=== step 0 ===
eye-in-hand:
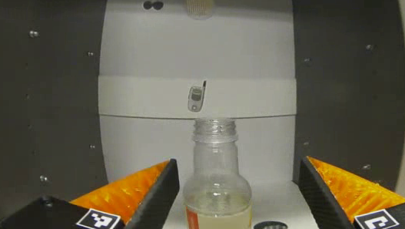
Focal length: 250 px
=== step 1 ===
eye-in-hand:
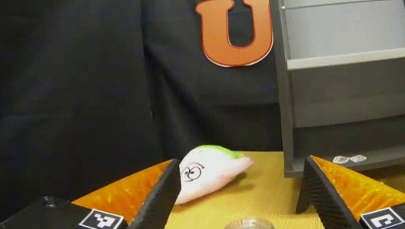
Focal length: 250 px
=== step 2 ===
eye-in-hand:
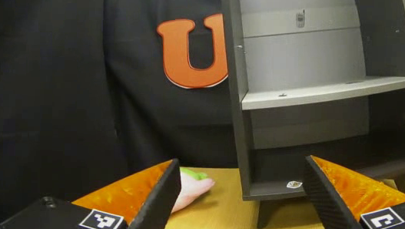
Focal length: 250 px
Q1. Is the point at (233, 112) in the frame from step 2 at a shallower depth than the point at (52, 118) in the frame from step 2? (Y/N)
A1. Y.

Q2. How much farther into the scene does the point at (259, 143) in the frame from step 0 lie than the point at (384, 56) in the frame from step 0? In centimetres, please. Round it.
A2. 24 cm.

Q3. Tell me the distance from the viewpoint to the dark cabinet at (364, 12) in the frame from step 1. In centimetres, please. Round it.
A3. 49 cm.

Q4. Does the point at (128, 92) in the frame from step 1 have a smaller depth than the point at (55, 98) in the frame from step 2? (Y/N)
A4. N.

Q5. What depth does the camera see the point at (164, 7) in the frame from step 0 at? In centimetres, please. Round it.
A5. 38 cm.

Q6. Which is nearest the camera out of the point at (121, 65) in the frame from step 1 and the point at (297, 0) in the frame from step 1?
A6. The point at (297, 0) in the frame from step 1.

